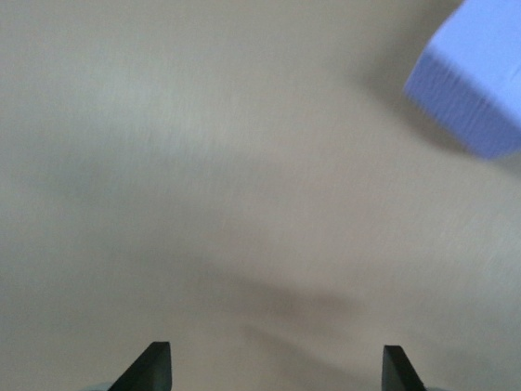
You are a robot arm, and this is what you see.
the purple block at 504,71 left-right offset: 0.09 m right
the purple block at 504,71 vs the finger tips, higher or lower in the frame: higher
